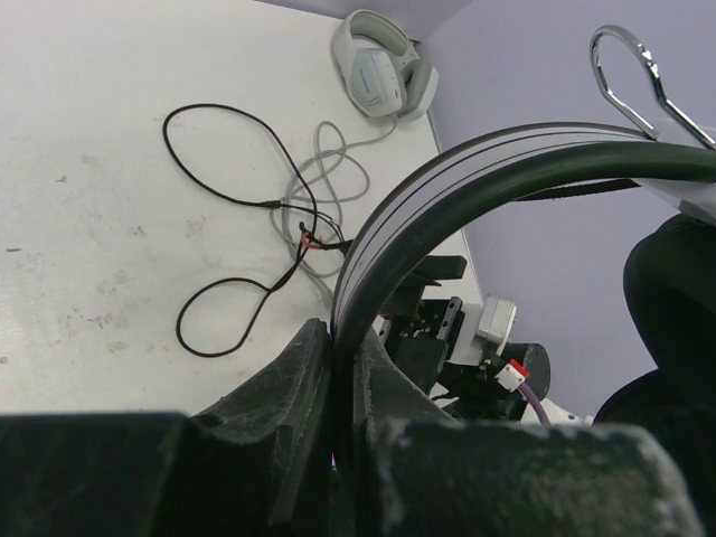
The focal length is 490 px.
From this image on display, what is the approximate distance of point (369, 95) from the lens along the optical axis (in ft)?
2.608

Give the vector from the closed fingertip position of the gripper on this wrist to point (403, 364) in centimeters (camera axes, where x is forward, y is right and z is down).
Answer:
(30.0, 4.7, 7.0)

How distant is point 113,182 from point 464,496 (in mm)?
619

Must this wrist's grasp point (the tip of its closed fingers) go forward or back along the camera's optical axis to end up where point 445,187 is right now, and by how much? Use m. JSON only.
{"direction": "back", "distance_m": 0.039}

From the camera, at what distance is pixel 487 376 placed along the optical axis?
1.518 feet

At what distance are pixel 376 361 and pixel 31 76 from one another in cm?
61.2

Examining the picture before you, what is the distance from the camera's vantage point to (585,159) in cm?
9.9

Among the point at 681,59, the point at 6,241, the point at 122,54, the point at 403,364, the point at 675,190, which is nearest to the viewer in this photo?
the point at 675,190

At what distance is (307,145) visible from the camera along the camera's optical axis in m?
0.753

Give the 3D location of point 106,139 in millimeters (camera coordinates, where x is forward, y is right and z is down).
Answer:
(570, -296, -152)

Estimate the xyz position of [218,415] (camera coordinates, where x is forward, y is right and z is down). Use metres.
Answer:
(0.075, -0.022, 0.023)

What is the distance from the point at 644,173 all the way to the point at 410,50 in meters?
0.897

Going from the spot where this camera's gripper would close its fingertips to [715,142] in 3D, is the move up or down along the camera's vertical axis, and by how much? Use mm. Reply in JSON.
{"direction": "up", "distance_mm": 47}

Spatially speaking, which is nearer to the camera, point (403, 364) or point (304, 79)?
point (403, 364)

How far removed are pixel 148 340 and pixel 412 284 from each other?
0.305m

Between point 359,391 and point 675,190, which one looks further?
point 675,190

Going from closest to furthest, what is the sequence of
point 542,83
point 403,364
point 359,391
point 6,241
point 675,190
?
point 359,391 < point 675,190 < point 403,364 < point 6,241 < point 542,83

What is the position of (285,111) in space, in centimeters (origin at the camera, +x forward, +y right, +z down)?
(74.1, -11.0, -24.0)

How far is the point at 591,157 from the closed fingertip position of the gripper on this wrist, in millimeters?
84

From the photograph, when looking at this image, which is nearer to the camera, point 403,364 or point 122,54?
point 403,364

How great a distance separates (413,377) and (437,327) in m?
0.059

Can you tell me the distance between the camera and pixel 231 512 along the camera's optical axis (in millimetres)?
46

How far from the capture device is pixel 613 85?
0.758 m

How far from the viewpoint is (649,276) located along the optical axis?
15.1 centimetres

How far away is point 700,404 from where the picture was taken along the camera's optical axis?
0.525 feet

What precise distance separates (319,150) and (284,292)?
24.2 cm

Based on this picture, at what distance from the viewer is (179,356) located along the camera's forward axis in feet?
1.853
